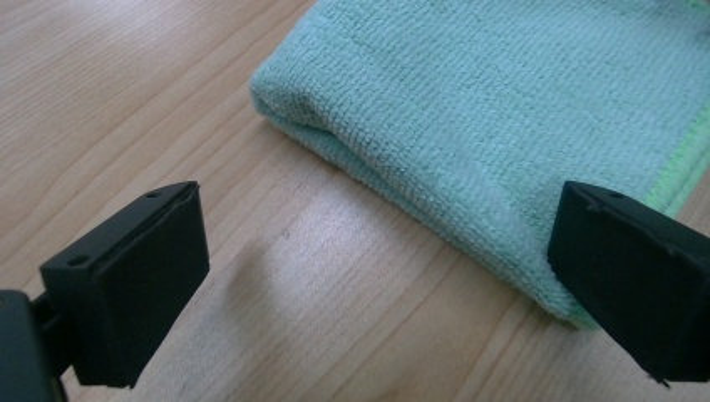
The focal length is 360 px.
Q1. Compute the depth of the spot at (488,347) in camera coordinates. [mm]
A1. 98

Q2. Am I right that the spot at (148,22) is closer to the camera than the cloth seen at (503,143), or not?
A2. No

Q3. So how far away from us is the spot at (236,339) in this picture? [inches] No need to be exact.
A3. 4

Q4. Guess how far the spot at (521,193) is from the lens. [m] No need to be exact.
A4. 0.09

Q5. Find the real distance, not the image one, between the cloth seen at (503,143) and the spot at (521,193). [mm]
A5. 14

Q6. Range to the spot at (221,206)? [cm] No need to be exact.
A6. 12

